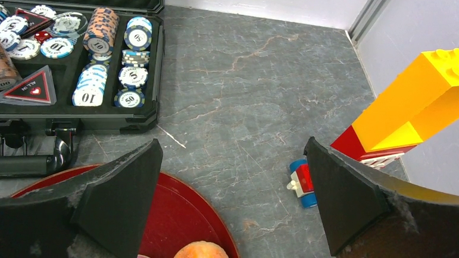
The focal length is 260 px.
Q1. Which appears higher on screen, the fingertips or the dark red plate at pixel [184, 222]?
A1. the fingertips

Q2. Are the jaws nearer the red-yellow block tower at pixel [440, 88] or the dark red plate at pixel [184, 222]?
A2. the red-yellow block tower

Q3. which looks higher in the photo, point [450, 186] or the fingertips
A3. the fingertips

